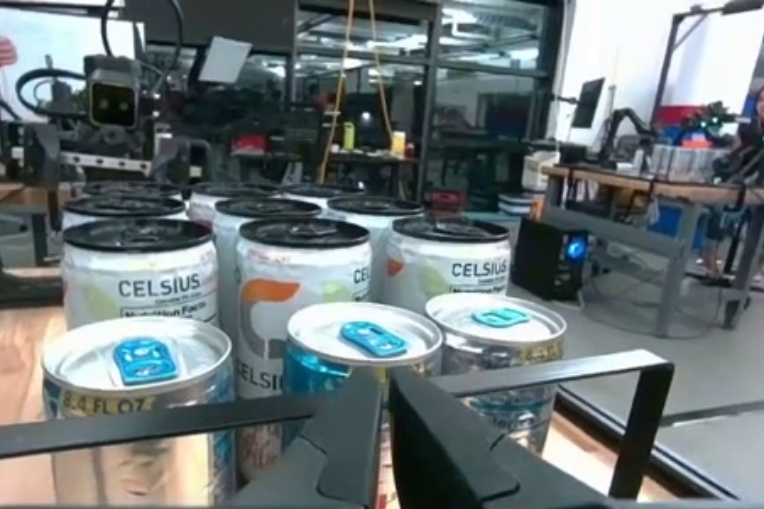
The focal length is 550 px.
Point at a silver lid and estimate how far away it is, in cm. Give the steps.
Pixel: (455, 310)
Opposite edges: (426, 304), (564, 332)
Span in the image = √((564 - 426)² + (332 - 304)²) = 141 px
Actual span ≈ 5.2 cm
Depth = focal length · actual span / span in the image = 550 · 5.2 / 141 = 20.3 cm
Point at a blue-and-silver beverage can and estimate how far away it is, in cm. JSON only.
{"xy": [136, 364], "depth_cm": 16.2}
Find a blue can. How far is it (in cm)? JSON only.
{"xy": [347, 335], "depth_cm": 18.3}
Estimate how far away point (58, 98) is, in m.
0.493
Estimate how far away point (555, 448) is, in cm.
41.0
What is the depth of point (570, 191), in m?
3.730
